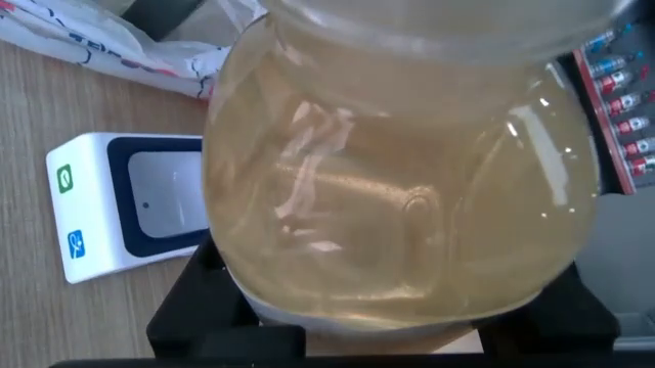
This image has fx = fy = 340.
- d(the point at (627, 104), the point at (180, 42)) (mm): 1570
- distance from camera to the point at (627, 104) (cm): 123.7
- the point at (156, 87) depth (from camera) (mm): 330
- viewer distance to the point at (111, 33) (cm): 26.6
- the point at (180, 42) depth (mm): 333
